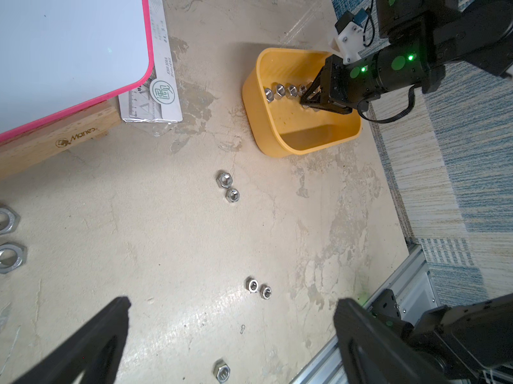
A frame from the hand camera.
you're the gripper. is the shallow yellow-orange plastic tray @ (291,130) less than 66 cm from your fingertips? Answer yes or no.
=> Yes
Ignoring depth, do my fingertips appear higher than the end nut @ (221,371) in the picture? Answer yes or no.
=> Yes
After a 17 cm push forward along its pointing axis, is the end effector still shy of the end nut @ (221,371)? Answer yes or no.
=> No
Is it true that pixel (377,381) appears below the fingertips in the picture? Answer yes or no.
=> Yes
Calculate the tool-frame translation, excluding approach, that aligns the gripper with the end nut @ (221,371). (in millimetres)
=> Left: 21 mm, down: 234 mm
